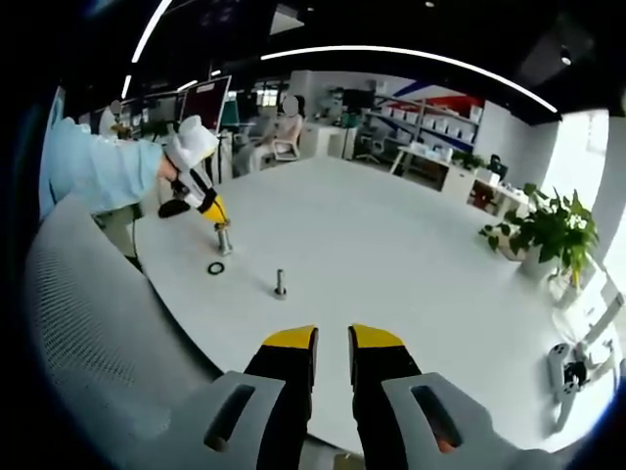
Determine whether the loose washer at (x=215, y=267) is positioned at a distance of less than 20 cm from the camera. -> No
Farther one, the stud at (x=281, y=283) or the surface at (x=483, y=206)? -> The surface at (x=483, y=206)
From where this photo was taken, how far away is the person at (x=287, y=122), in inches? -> 87.9 in
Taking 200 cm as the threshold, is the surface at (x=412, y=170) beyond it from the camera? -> Yes
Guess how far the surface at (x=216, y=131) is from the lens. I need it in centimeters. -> 63.5 cm
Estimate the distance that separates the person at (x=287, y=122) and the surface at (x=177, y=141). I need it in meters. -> 2.352 m
